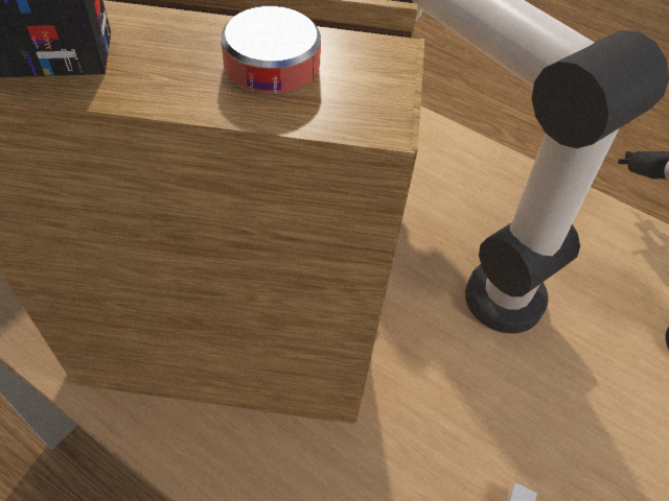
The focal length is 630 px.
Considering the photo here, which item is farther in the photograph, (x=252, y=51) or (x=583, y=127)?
(x=583, y=127)

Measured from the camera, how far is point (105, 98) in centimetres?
52.0

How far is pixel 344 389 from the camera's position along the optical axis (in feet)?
2.858

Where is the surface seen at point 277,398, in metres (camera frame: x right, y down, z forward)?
(-0.084, 0.218, 0.922)

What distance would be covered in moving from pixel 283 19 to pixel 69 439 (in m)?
1.450

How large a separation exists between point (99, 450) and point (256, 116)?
54.52 inches

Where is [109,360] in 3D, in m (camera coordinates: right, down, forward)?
(-0.321, 0.157, 0.890)

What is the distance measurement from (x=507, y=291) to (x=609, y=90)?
39.4 centimetres

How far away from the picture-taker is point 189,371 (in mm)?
884

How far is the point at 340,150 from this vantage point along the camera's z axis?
510mm

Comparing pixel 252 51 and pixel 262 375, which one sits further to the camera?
pixel 262 375

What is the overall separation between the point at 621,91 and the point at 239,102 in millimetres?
439

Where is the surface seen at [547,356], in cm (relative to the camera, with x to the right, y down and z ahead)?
(35.9, 17.9, 105.5)

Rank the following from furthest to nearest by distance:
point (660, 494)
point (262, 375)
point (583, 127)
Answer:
point (660, 494), point (262, 375), point (583, 127)

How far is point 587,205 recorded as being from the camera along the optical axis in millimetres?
1269

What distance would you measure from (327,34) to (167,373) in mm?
543

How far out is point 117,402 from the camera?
37.96 inches

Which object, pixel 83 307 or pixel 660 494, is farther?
pixel 660 494

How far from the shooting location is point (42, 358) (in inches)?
39.40

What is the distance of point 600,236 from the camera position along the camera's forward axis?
122.1 centimetres

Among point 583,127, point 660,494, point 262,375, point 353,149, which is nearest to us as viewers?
point 353,149

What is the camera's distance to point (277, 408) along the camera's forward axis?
3.128 feet

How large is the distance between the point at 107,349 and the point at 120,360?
3.3 centimetres
